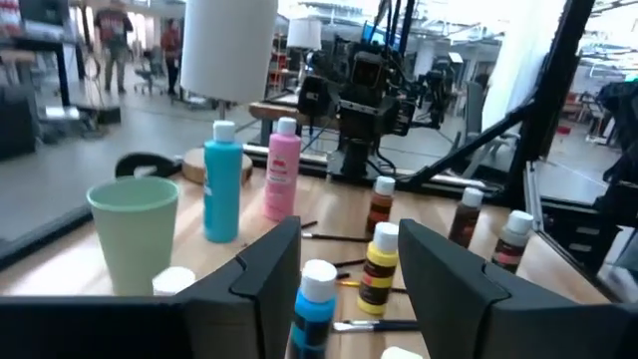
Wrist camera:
sideways offset of the small dark blue bottle at <315, 302> from fingertips (m; use signs: + is right)	-0.015
lateral gap to the light blue bottle at <222, 150> (m; count right as positive)	-0.137
fingertips to the light blue bottle at <222, 150> along approach axis (m)	0.305
range to the small dark blue bottle at <315, 302> (m)	0.255
